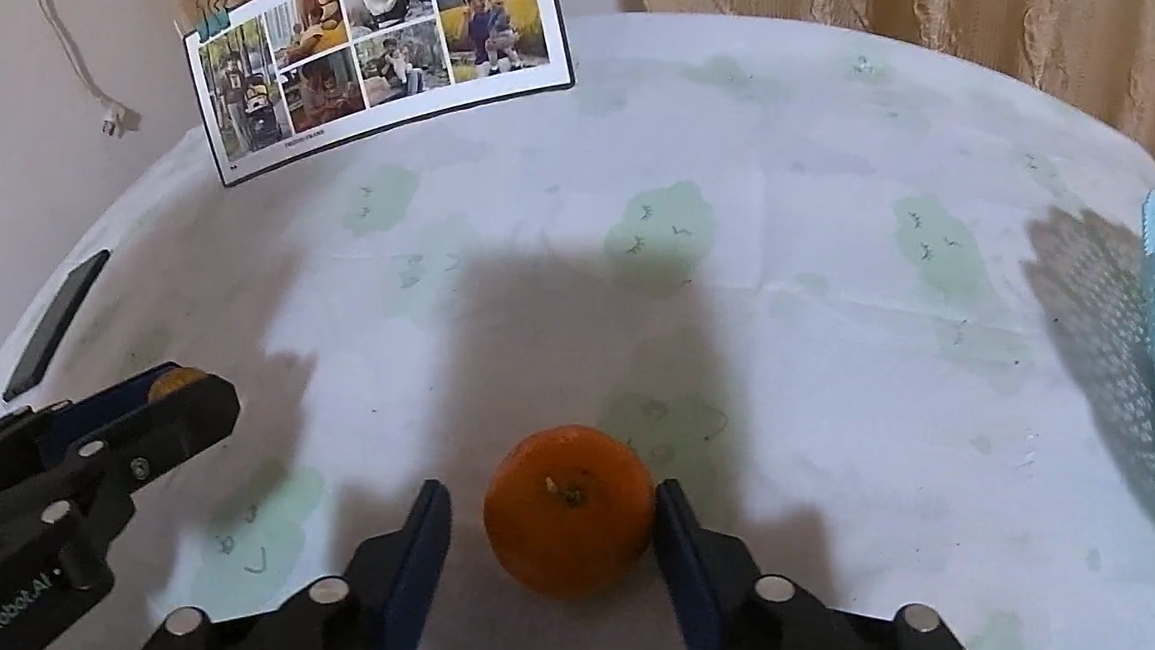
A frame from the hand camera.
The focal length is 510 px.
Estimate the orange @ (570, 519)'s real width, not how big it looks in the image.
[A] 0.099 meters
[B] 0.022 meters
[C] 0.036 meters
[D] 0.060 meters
[C] 0.036 meters
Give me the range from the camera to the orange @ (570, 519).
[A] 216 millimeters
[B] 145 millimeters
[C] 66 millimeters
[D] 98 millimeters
[D] 98 millimeters
